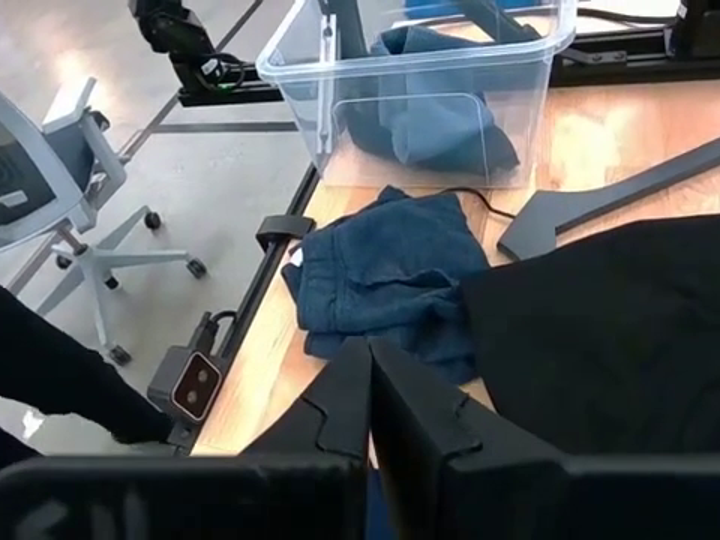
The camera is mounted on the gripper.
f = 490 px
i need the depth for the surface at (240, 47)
The surface at (240, 47) sits about 285.4 cm away.

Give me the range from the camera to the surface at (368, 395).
About 7.6 cm from the camera.

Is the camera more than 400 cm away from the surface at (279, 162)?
No

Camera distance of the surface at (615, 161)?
The surface at (615, 161) sits about 46.8 cm away.

